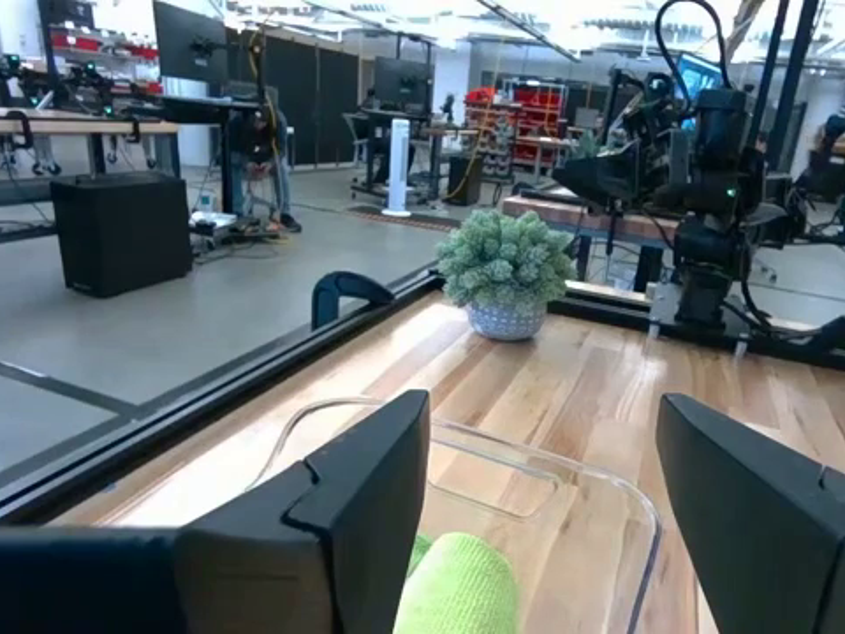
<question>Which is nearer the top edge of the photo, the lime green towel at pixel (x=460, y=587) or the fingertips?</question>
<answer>The fingertips are nearer the top of the photo than the lime green towel at pixel (x=460, y=587).</answer>
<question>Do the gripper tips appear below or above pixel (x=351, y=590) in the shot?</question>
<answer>The gripper tips appear above pixel (x=351, y=590) in the shot.</answer>
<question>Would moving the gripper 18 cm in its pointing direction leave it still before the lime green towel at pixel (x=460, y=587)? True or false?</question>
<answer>false</answer>
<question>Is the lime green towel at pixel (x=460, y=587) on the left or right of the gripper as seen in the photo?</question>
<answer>Should be left.</answer>
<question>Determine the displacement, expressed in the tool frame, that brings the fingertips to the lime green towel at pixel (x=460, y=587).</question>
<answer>Move 2.8 cm left, 13.5 cm down and 9.4 cm forward.</answer>
